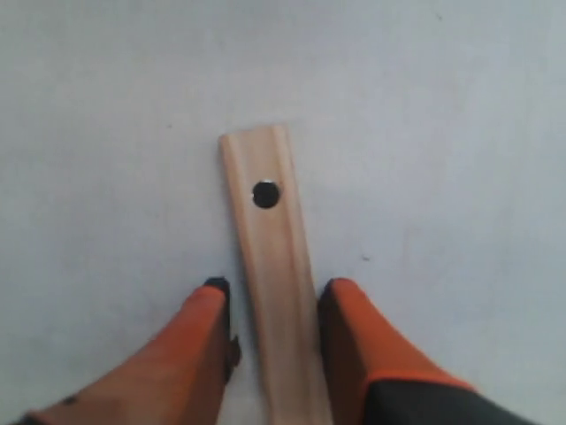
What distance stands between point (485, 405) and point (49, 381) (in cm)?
11.6

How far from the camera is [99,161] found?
11.6cm

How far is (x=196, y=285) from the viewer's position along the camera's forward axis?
125 mm

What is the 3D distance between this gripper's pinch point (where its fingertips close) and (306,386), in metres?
0.023

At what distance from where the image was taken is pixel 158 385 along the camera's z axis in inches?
2.67

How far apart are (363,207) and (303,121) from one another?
30 millimetres

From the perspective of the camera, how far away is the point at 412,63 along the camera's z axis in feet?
0.389

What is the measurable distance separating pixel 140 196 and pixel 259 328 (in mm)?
48

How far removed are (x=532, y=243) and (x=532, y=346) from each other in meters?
0.033

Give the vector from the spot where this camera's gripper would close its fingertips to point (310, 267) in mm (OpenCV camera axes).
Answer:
(9, -11, 0)

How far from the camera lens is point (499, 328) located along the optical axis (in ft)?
0.438

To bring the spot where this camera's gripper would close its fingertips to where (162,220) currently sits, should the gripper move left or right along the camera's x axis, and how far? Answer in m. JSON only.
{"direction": "left", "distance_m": 0.032}

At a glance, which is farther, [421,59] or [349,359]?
[421,59]

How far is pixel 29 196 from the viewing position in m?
0.116

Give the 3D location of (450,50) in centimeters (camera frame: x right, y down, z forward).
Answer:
(4.6, -3.9, 11.9)

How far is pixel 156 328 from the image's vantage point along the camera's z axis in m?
0.126

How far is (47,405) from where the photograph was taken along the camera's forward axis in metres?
0.127

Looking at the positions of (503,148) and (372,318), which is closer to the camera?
(372,318)

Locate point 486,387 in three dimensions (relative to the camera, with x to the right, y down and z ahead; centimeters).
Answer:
(6.4, 6.0, 13.7)

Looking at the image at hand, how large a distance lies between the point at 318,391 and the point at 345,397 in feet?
0.083

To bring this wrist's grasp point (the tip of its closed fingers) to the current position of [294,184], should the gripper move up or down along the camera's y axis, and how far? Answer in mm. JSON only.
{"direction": "up", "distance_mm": 34}

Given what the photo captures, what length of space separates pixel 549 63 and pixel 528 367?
0.091 meters

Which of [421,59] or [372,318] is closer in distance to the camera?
[372,318]

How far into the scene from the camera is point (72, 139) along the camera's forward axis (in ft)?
0.376

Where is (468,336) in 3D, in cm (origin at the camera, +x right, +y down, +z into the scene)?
(5.7, 4.3, 13.3)
